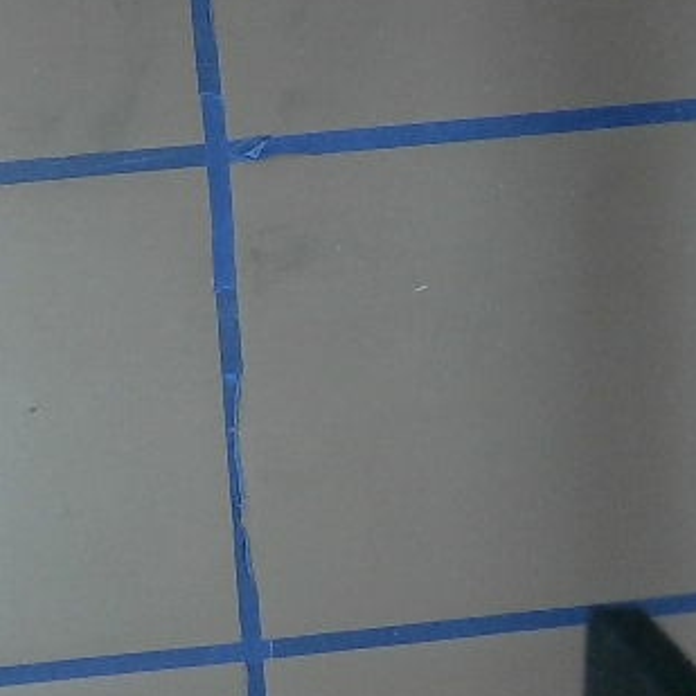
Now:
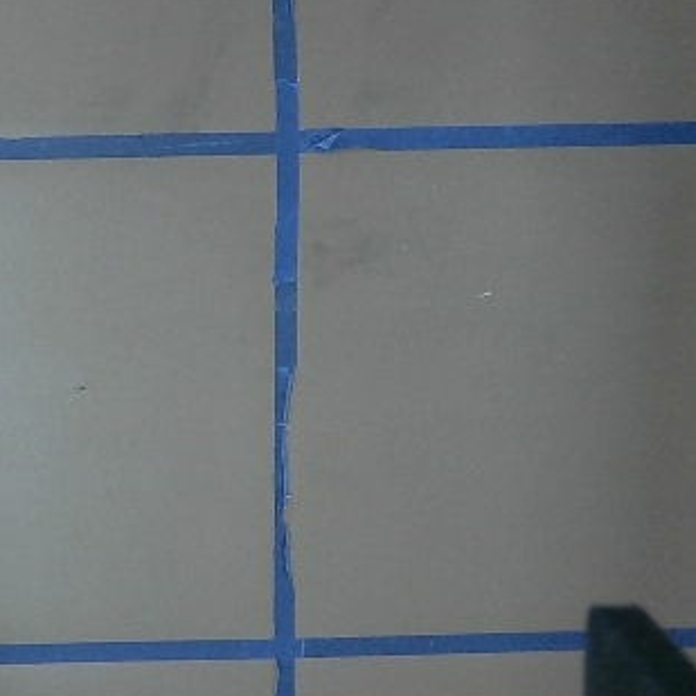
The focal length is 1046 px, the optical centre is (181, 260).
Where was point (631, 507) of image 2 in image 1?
[579, 486]
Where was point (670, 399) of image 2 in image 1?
[608, 378]
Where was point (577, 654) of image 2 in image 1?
[538, 633]
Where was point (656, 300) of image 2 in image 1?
[587, 282]
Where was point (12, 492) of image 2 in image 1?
out of view
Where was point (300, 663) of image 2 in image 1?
[269, 663]
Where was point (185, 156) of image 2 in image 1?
[118, 174]
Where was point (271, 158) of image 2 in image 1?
[202, 170]
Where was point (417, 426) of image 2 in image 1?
[365, 422]
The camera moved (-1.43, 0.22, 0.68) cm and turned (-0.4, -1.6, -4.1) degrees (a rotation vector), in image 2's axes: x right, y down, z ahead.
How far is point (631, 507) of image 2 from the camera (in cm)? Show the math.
Same point in image 1: (579, 486)
Lens distortion: small
With the camera's turn undone = (579, 486) rotated by (0.4, 1.6, 4.1) degrees = (595, 510)
Disparity in x = 595 - 631 = -36 px
Pixels from centre = 595 - 181 = 414 px
Depth = (focal length * move right - pixels from centre * move ahead) / disparity = (1046 * (-1.43) - 414 * 0.68) / (-36) = (-1495.78 - 281.52) / (-36) = -1777.3 / (-36) = 49.4 cm
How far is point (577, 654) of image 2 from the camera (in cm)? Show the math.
Same point in image 1: (538, 633)
Lens distortion: small
With the camera's turn undone = (538, 633) rotated by (0.4, 1.6, 4.1) degrees = (542, 654)
Disparity in x = 542 - 577 = -35 px
Pixels from centre = 542 - 181 = 361 px
Depth = (focal length * move right - pixels from centre * move ahead) / disparity = (1046 * (-1.43) - 361 * 0.68) / (-35) = (-1495.78 - 245.48) / (-35) = -1741.26 / (-35) = 49.8 cm
